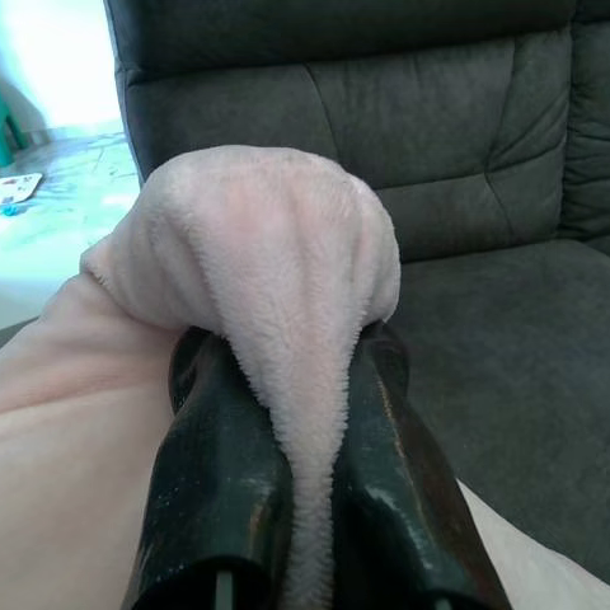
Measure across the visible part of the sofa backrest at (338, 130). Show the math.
Real size ≈ 69.5 cm
Edge pixels: (127, 130), (566, 130)
Apparent size = 566 - 127 = 439 px
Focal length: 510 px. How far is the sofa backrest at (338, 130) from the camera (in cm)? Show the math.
Depth = focal length * real size / apparent size = 510 * 69.5 / 439 = 80.7 cm
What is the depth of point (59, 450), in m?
0.109
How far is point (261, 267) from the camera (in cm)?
6.7
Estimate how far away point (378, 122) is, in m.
0.751
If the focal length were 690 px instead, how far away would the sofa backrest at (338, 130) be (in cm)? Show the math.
Depth = focal length * real size / apparent size = 690 * 69.5 / 439 = 109.2 cm
